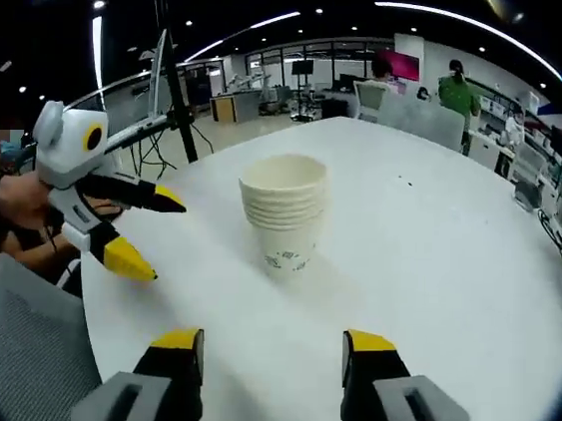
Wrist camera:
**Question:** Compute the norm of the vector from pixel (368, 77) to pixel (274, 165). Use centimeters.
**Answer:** Close to 516.1 centimeters.

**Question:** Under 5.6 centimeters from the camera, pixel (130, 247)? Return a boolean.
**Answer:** false

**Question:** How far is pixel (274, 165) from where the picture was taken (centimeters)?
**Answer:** Roughly 19.9 centimeters from the viewpoint.

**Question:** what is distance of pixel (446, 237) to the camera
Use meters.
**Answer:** About 0.262 meters.

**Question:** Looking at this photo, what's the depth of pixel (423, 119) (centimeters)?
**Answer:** It's roughly 77.0 centimeters from the lens.

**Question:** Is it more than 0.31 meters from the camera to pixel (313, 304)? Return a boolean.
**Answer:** false

